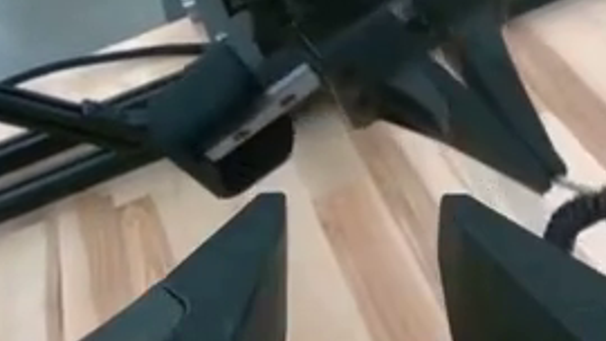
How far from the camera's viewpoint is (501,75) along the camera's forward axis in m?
0.228

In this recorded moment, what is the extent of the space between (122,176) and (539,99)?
30.9cm

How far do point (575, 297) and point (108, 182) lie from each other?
508 millimetres

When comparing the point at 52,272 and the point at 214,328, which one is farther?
the point at 52,272

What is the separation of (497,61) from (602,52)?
1.092ft

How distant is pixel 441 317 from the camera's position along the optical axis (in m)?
0.412

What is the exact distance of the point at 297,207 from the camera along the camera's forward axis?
49.2cm

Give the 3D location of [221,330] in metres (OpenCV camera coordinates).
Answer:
(-0.007, 0.014, 0.067)

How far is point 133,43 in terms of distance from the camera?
668 millimetres

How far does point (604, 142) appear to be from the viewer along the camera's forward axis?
0.466 meters

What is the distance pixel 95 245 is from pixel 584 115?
34.3 centimetres

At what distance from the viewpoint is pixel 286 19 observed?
0.238 meters

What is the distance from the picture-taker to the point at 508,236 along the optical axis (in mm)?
92

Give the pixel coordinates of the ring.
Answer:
(604, 232)

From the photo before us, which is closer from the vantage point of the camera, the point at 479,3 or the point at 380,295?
the point at 479,3

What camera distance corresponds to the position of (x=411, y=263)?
440mm

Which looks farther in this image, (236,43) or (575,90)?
(575,90)

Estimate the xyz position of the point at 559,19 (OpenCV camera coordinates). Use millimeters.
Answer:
(198, -117, 556)
